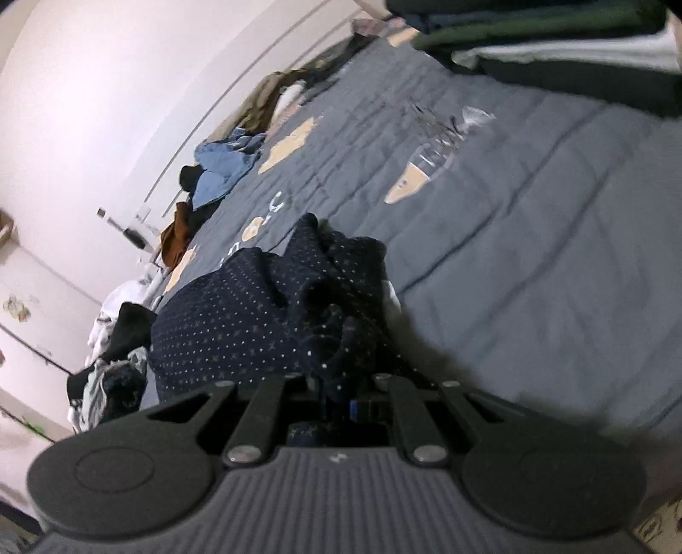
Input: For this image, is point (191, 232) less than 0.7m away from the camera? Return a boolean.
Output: False
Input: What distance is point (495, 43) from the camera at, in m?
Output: 0.217m.
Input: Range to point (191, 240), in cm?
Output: 111.2cm.
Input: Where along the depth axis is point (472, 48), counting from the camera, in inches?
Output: 10.1in.
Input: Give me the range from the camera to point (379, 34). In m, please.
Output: 1.018m.
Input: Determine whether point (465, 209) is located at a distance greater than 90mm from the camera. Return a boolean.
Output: True
